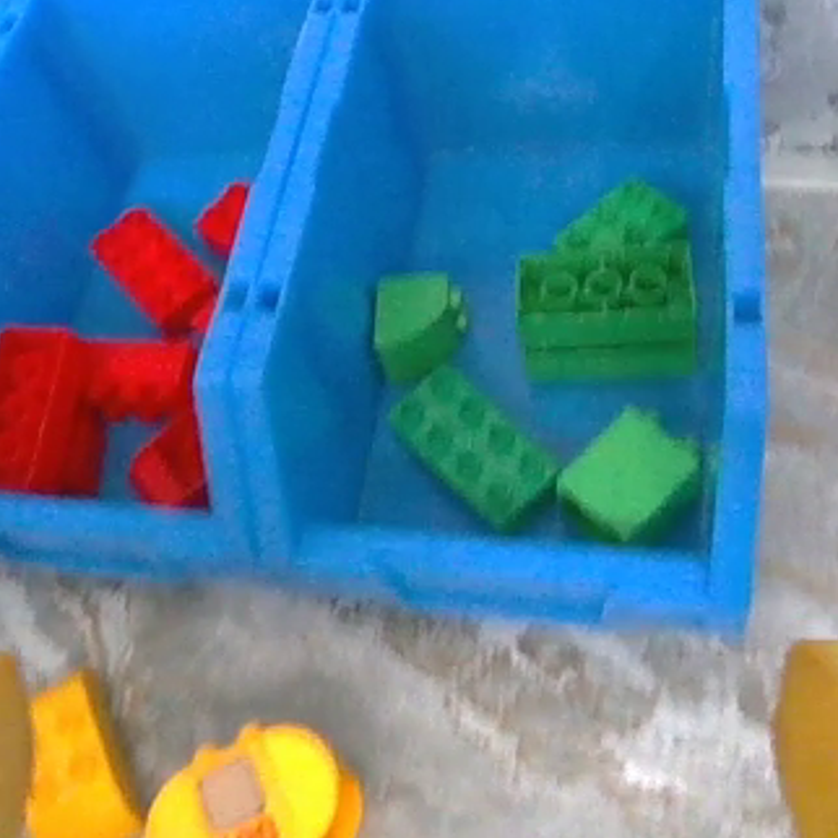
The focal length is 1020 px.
1. To get the tool pointing straight at the orange-yellow brick @ (81, 813), which way do I go and by how much, in inches?
left 4.1 inches, down 8.7 inches
2. Tell me whether the green lego @ (446, 417) sits left of the fingers. Write 1 for yes and 0 for no.
0
3. How far from the camera would you say the green lego @ (446, 417) is, in inches?
about 15.1 inches
4. How deep is the orange-yellow brick @ (81, 813) relative to the fingertips, in the gripper's pointing direction, in inches?
about 6.4 inches
5. How far laterally do the gripper fingers have to travel to be aligned with the green brick @ (417, 305), in inches?
right 0.4 inches
